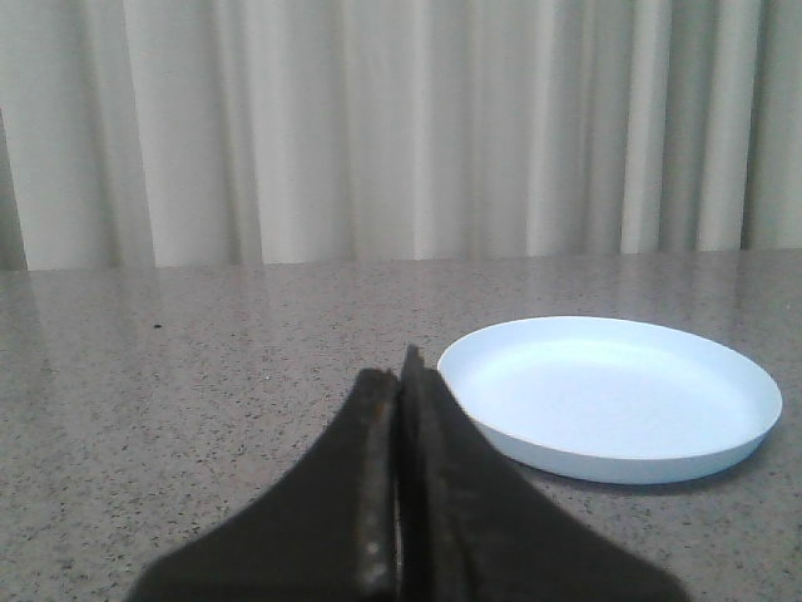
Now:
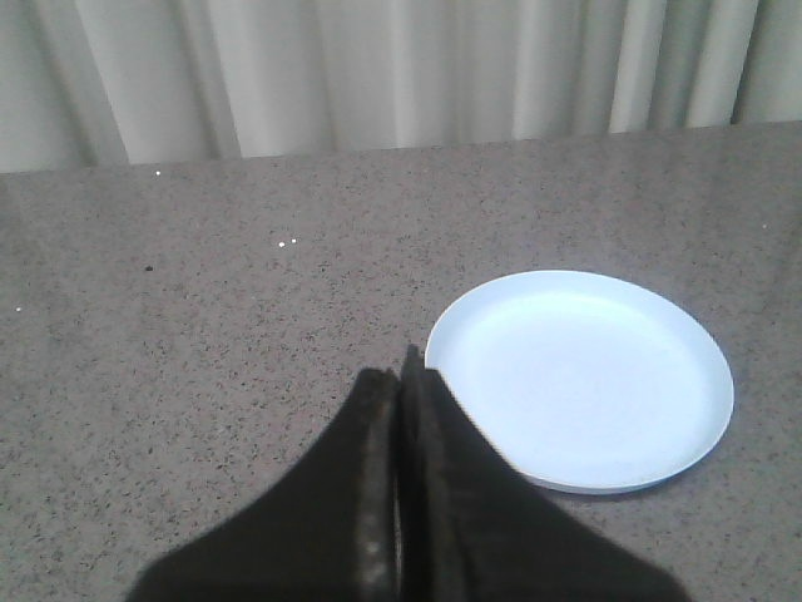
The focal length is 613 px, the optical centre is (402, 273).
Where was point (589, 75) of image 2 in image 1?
[597, 202]
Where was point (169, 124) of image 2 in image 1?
[201, 230]
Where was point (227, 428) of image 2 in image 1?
[210, 429]
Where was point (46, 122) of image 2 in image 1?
[87, 224]
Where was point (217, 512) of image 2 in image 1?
[184, 492]
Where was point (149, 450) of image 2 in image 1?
[119, 444]
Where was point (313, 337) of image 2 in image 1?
[316, 369]
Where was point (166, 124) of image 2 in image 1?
[197, 230]
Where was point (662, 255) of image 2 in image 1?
[685, 323]
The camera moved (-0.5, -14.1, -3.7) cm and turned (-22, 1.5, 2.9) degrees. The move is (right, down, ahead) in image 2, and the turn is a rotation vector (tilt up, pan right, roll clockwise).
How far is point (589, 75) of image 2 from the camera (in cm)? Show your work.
In image 1: (597, 202)
Lens distortion: small
With the camera's turn undone = (597, 202) rotated by (22, -1.5, -2.9) degrees = (593, -71)
Shift in y = -71 - 75 = -146 px
Pixels from centre = -71 - 273 = -344 px
Depth = (focal length * move down - pixels from centre * move ahead) / shift = (613 * (-14.1) - (-344) * (-3.7)) / (-146) = (-8643.3 - 1272.8) / (-146) = -9916.1 / (-146) = 67.9 cm
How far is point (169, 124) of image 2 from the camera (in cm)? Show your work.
In image 1: (201, 230)
Lens distortion: small
With the camera's turn undone = (201, 230) rotated by (22, -1.5, -2.9) degrees = (152, -15)
Shift in y = -15 - 124 = -139 px
Pixels from centre = -15 - 273 = -288 px
Depth = (focal length * move down - pixels from centre * move ahead) / shift = (613 * (-14.1) - (-288) * (-3.7)) / (-139) = (-8643.3 - 1065.6) / (-139) = -9708.9 / (-139) = 69.8 cm
